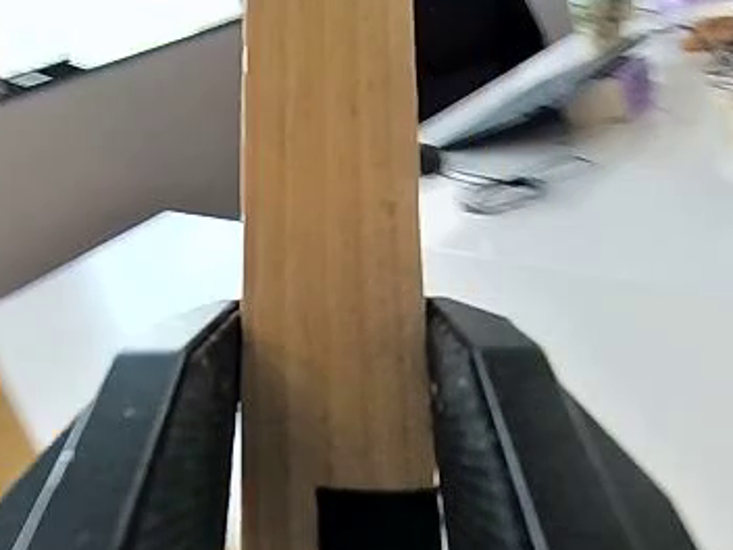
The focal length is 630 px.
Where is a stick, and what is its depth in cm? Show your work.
Position in the image: (325, 165)
Endpoints: (242, 185), (417, 183)
Span in the image = sqrt((417 - 242)^2 + (185 - 183)^2) = 175 px
Physical span: about 2.7 cm
Depth = focal length * physical span / span in the image = 630 * 2.7 / 175 = 9.7 cm
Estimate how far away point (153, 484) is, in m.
0.060
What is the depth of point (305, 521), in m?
0.093
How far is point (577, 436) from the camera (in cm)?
6.3
